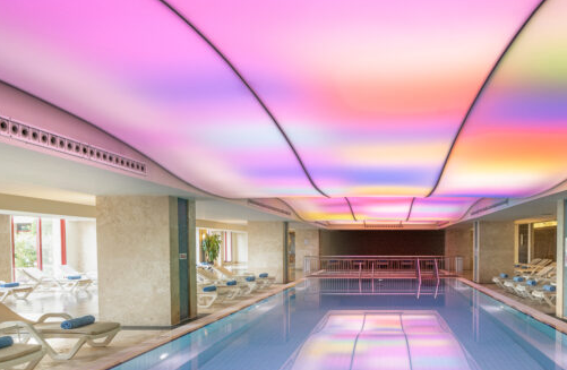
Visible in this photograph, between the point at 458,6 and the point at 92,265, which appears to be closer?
the point at 458,6

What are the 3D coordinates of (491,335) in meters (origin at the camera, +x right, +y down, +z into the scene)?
(3.51, 2.54, 7.12)

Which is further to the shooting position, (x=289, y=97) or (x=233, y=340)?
(x=233, y=340)

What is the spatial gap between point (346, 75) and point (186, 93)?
1595 millimetres

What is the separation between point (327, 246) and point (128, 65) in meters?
26.5

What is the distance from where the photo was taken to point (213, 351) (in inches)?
274

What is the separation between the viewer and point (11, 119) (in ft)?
16.3

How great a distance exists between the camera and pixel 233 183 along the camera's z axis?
9.29 meters

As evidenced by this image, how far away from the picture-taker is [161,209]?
932 centimetres

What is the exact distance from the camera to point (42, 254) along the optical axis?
74.2 ft

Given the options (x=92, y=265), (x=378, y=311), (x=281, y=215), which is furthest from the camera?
(x=92, y=265)

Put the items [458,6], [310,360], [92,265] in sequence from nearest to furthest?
[458,6]
[310,360]
[92,265]

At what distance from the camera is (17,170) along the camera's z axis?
6941 millimetres

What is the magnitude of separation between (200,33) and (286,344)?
5004mm

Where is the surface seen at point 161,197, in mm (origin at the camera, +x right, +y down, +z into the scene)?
(-2121, 307, 9349)

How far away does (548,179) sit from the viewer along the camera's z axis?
7.63 meters

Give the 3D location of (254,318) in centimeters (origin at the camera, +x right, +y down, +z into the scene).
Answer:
(-56, 283, 985)

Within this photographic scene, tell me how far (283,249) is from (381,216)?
4489 mm

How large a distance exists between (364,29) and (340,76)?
2.70 ft

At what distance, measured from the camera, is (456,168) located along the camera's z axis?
24.3 ft

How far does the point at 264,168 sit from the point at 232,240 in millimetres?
26824

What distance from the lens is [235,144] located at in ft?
21.3

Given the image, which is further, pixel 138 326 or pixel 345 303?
pixel 345 303
